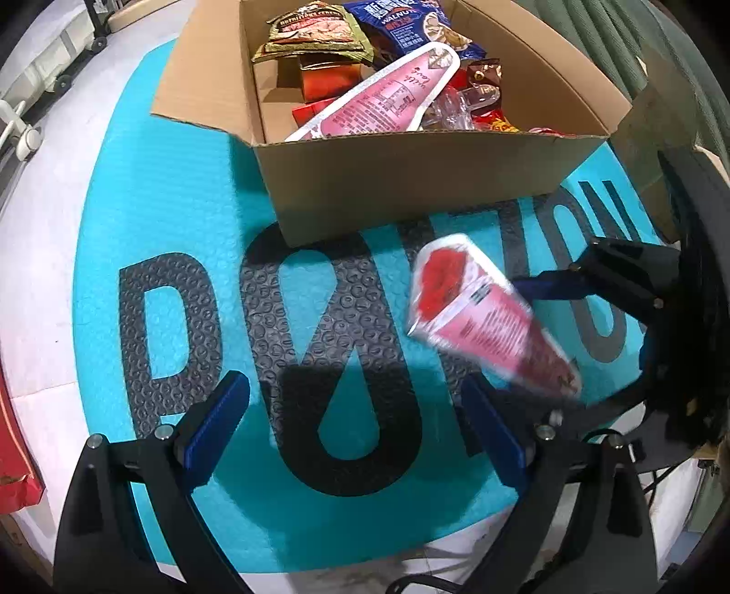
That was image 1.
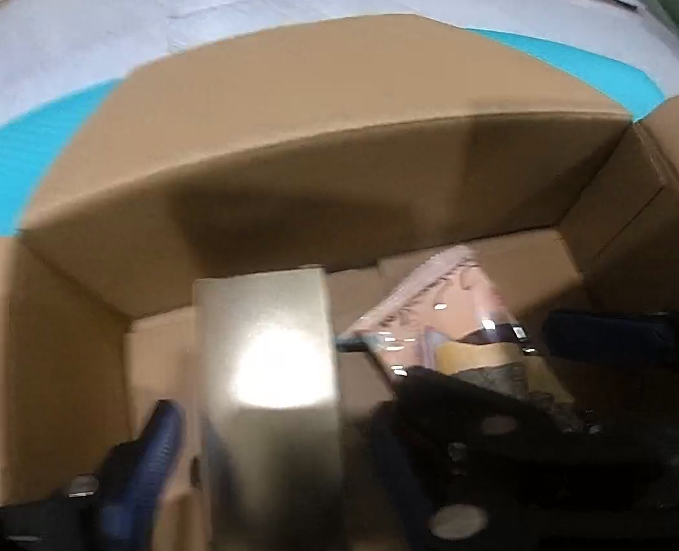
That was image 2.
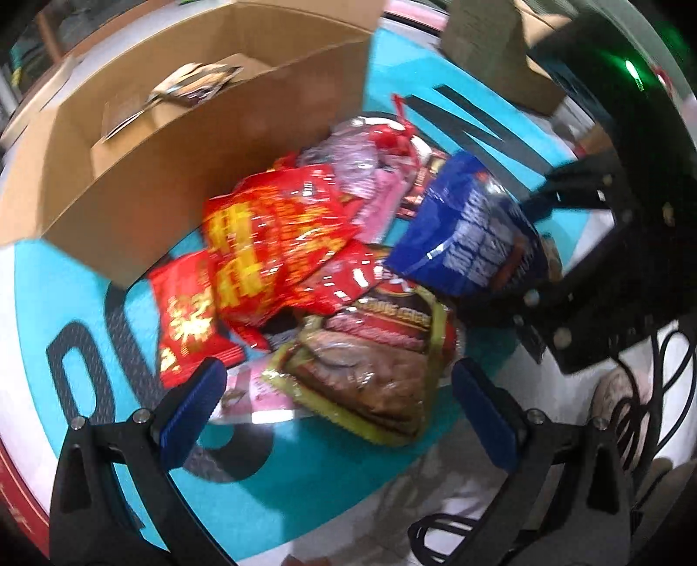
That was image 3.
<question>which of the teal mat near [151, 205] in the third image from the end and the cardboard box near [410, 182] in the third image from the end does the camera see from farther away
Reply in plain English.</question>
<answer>Out of the teal mat near [151, 205] in the third image from the end and the cardboard box near [410, 182] in the third image from the end, the one further from the camera is the teal mat.</answer>
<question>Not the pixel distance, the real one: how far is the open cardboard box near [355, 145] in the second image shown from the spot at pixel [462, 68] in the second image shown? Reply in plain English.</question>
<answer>Straight-line distance, the open cardboard box near [355, 145] in the second image shown to the spot at pixel [462, 68] in the second image shown: 6.9 centimeters.</answer>
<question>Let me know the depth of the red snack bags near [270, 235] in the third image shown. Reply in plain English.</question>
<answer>The red snack bags near [270, 235] in the third image shown sits 12.4 centimeters from the camera.</answer>
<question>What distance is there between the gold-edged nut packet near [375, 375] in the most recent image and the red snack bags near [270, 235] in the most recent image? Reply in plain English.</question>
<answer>The straight-line distance between the gold-edged nut packet near [375, 375] in the most recent image and the red snack bags near [270, 235] in the most recent image is 8.3 centimeters.</answer>
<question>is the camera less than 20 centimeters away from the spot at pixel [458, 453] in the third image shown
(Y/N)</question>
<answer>Y</answer>
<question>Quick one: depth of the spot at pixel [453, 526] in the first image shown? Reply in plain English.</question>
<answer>The estimated depth of the spot at pixel [453, 526] in the first image shown from the camera is 12.6 centimeters.</answer>
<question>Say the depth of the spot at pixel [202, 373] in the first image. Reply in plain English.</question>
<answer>The image puts the spot at pixel [202, 373] in the first image at a depth of 13.8 centimeters.</answer>
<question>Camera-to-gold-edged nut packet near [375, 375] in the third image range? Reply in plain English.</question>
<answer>In camera coordinates, the gold-edged nut packet near [375, 375] in the third image has a depth of 12.0 centimeters.</answer>
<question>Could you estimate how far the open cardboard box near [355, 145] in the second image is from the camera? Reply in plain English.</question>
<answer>The distance between the lens and the open cardboard box near [355, 145] in the second image is 11.5 centimeters.</answer>
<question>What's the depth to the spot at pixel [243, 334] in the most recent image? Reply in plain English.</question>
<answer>Seen from the camera, the spot at pixel [243, 334] in the most recent image lies at a depth of 13.3 centimeters.</answer>
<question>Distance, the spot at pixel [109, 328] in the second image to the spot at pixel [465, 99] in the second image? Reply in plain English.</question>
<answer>The spot at pixel [109, 328] in the second image and the spot at pixel [465, 99] in the second image are 16.5 centimeters apart.</answer>
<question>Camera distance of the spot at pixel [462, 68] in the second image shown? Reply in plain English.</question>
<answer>The depth of the spot at pixel [462, 68] in the second image shown is 14.0 centimeters.</answer>
